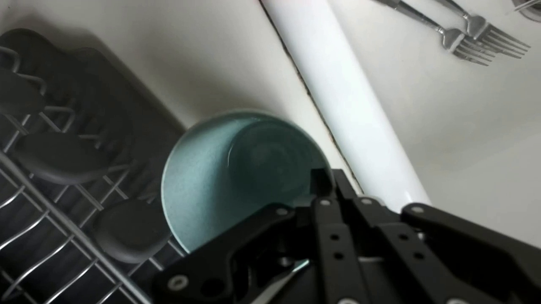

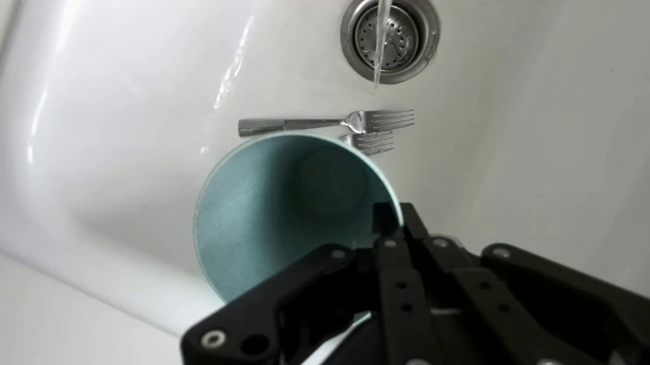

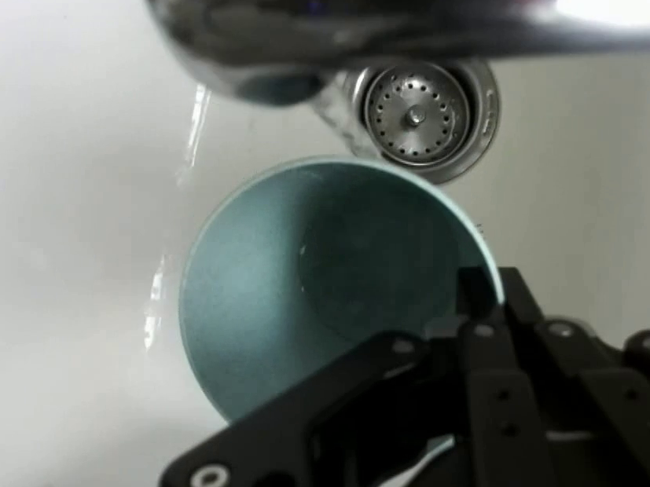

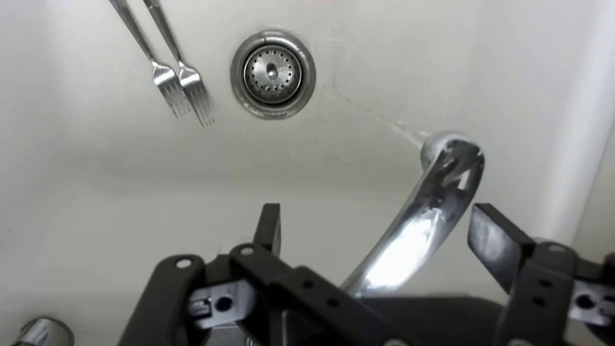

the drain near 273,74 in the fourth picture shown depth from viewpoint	47.7 centimeters
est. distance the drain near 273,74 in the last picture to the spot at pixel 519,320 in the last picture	44.5 centimeters
